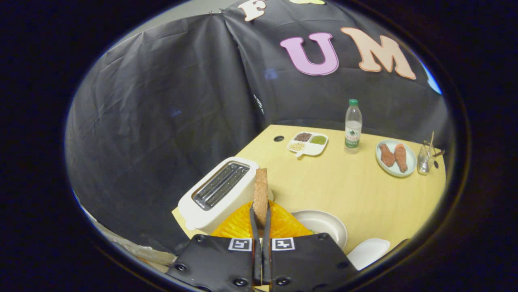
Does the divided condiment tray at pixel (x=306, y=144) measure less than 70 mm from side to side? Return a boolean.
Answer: False
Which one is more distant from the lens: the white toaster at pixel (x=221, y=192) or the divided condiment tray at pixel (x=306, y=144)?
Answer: It would be the divided condiment tray.
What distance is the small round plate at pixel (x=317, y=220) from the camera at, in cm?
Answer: 26.6 cm or so.
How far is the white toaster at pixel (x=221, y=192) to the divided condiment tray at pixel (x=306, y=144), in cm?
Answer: Close to 41.3 cm.
